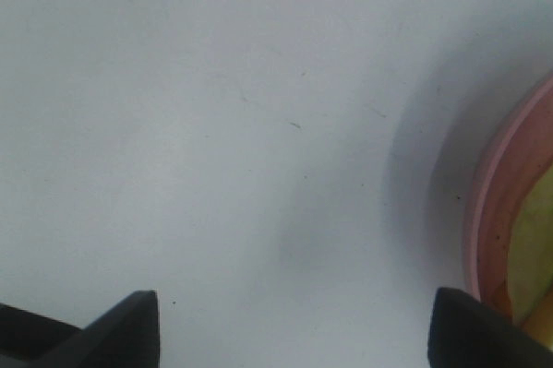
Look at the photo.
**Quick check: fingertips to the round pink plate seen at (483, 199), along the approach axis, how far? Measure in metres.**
0.092

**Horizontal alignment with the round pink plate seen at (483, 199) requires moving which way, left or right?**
right

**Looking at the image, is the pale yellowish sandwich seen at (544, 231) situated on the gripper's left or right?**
right

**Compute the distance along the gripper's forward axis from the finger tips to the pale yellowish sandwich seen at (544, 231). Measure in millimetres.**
96

